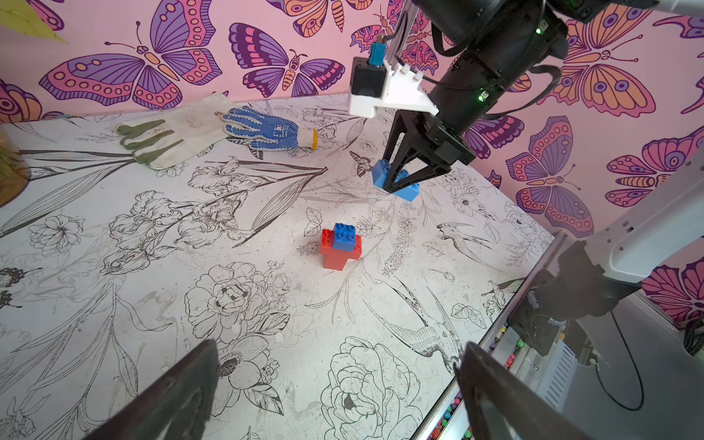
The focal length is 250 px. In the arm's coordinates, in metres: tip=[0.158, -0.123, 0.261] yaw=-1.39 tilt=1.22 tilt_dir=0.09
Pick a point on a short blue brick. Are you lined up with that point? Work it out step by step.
Short blue brick: pixel (409, 193)
Spot straight below the gripper: (282, 421)
Offset right in the image ~ 0.122 m
Offset up in the image ~ 0.222 m
Image right, in the arm's axes = (cos(yaw), sin(yaw)) = (cos(-1.39), sin(-1.39)) = (0.180, -0.984)
Image up, in the arm's axes = (-sin(yaw), cos(yaw)) = (0.984, 0.180)
Move = offset right * image right + offset up * image up = 0.122 * (0.180, -0.984) + 0.222 * (0.984, 0.180) = (0.240, -0.080) m
Target = tip + move = (0.158, -0.123) + (0.240, -0.080) = (0.398, -0.203) m
Distance to move = sqrt(0.240**2 + (-0.080)**2) = 0.253 m
Lined up (within 0.02 m)? 0.253 >= 0.02, so no
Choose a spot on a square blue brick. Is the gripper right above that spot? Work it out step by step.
Square blue brick: pixel (343, 234)
Spot straight below the gripper: (282, 421)
Offset right in the image ~ 0.049 m
Offset up in the image ~ 0.198 m
Image right, in the arm's axes = (cos(yaw), sin(yaw)) = (cos(-1.39), sin(-1.39)) = (0.180, -0.984)
Image up, in the arm's axes = (-sin(yaw), cos(yaw)) = (0.984, 0.180)
Move = offset right * image right + offset up * image up = 0.049 * (0.180, -0.984) + 0.198 * (0.984, 0.180) = (0.204, -0.013) m
Target = tip + move = (0.158, -0.123) + (0.204, -0.013) = (0.362, -0.136) m
Distance to move = sqrt(0.204**2 + (-0.013)**2) = 0.204 m
Lined up (within 0.02 m)? 0.204 >= 0.02, so no
